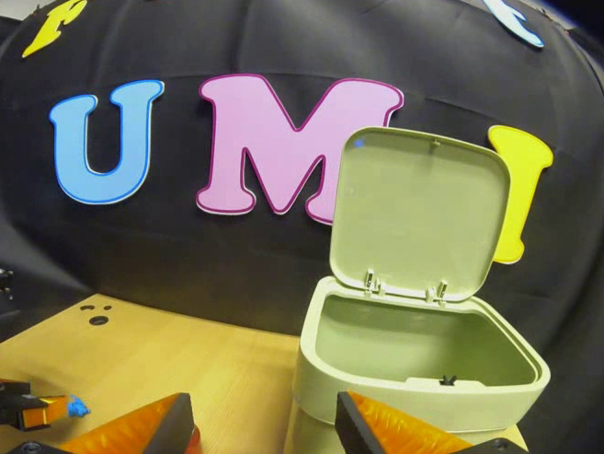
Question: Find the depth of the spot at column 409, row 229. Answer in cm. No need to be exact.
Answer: 30 centimetres

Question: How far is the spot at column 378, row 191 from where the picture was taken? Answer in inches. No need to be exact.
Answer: 12 inches

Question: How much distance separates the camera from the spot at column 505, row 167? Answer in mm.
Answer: 252 millimetres

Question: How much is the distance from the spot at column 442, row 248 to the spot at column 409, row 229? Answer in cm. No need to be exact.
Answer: 4 centimetres

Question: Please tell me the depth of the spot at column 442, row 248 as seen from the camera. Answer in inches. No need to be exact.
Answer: 12 inches

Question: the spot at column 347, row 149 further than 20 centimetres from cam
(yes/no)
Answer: yes

